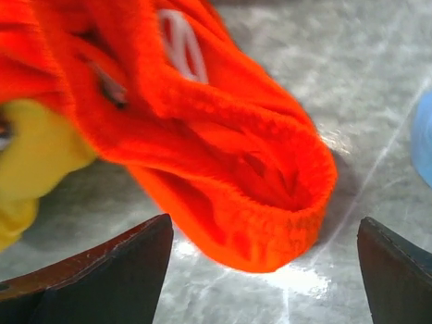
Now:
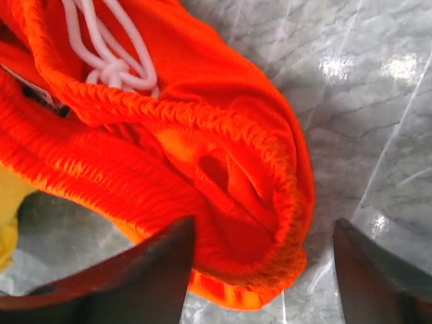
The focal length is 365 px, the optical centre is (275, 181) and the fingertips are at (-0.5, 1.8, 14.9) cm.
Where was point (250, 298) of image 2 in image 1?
[271, 259]
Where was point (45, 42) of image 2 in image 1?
[164, 50]
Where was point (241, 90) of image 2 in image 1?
[280, 110]
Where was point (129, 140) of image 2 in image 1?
[179, 136]
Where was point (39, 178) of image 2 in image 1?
[112, 151]
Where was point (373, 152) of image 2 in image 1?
[368, 164]
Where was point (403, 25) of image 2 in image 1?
[394, 87]
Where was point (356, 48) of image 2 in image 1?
[362, 96]
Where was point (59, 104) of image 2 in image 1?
[128, 99]
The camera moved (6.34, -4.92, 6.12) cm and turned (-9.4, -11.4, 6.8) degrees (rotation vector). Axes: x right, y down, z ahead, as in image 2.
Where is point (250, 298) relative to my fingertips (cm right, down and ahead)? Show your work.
Match in image 1: (271, 259)
Lens distortion: small
Corrected for the turn = (271, 259) rotated by (9.4, 11.4, -6.8) degrees = (350, 194)
Shift in y = 194 - 298 = -104 px
Pixels from centre = 194 - 181 = 13 px
Depth = (focal length * move down - pixels from centre * move ahead) / shift = (365 * (-4.92) - 13 * 6.12) / (-104) = (-1795.8 - 79.56) / (-104) = -1875.36 / (-104) = 18.0 cm
Right of the camera = (x - centre x) * depth / focal length = (250 - 275) * 18.0 / 365 = -1.2 cm
Down from the camera = (y - centre y) * depth / focal length = (298 - 181) * 18.0 / 365 = 5.8 cm
From the fingertips = (right, down, depth) - fingertips = (-1.2, 5.8, 18.0) - (-0.5, 1.8, 14.9) = (-0.7, 4.0, 3.1) cm
Between the fingers? no
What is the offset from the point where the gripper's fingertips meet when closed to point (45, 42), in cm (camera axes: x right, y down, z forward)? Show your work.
Match in image 1: (164, 50)
Lens distortion: small
Corrected for the turn = (164, 50) rotated by (9.4, 11.4, -6.8) degrees = (216, -4)
Shift in x = 216 - 45 = 171 px
Pixels from centre = 216 - 275 = -59 px
Depth = (focal length * move right - pixels from centre * move ahead) / shift = (365 * 6.34 - (-59) * 6.12) / 171 = (2314.1 - (-361.08)) / 171 = 2675.18 / 171 = 15.6 cm
Right of the camera ~ -10.0 cm
Down from the camera ~ -6.0 cm
From the fingertips = (right, down, depth) - fingertips = (-10.0, -6.0, 15.6) - (-0.5, 1.8, 14.9) = (-9.5, -7.8, 0.7) cm
Between the fingers? no
